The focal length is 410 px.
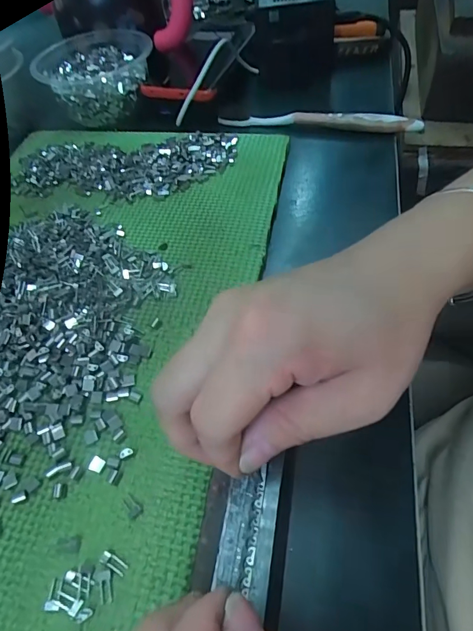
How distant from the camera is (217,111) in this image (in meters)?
0.398

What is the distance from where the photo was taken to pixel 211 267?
0.279 m

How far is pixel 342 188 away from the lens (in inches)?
13.30

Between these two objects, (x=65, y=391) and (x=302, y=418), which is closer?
(x=302, y=418)

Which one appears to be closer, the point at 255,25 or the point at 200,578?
the point at 200,578

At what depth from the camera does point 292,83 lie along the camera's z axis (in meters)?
0.449

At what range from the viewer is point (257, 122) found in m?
0.397

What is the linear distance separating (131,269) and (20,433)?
0.121 m

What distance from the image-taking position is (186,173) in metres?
0.342

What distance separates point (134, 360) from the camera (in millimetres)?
238

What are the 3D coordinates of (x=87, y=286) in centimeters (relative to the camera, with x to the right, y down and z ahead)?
(-9.9, -2.0, 27.3)

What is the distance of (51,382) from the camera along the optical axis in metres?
0.234

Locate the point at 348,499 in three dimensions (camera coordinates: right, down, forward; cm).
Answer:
(5.2, 8.6, 19.2)

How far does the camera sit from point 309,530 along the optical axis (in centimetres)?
18.7

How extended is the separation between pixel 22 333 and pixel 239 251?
0.147 meters

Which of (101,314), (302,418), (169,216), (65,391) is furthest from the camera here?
(169,216)

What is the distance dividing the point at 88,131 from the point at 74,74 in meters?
0.052

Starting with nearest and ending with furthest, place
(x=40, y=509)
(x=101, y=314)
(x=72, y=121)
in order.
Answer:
(x=40, y=509) → (x=101, y=314) → (x=72, y=121)

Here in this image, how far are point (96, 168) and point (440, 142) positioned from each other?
305 mm

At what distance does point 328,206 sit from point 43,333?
22.6cm

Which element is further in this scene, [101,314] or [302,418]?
[101,314]

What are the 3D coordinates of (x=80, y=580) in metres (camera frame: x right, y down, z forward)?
(-0.067, 0.114, 0.176)

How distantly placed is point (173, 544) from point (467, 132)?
1.323 feet
